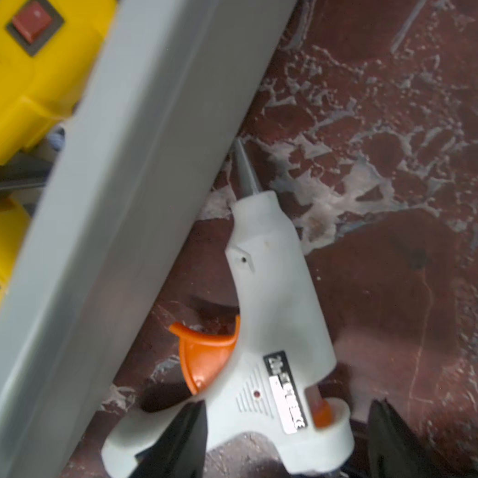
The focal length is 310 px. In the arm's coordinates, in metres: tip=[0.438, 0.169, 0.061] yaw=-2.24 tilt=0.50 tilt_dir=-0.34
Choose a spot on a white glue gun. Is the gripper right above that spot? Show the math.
White glue gun: pixel (254, 373)
Where the gripper would land: (297, 383)
Gap right in the picture ≈ -0.017 m
Gap up in the picture ≈ 0.003 m
Picture right, in the arm's axes = (cos(yaw), sin(yaw)) = (cos(-2.24), sin(-2.24)) = (-0.620, -0.784)
Picture up, in the arm's axes = (-sin(yaw), cos(yaw)) = (0.784, -0.620)
Move = gap right × picture right + gap up × picture up = -0.017 × (-0.620, -0.784) + 0.003 × (0.784, -0.620) = (0.013, 0.011) m
Target = tip + move = (0.438, 0.169) + (0.013, 0.011) = (0.451, 0.180) m
Distance to move = √(0.013² + 0.011²) = 0.017 m
Lined up (within 0.02 m)? 0.017 < 0.02, so yes
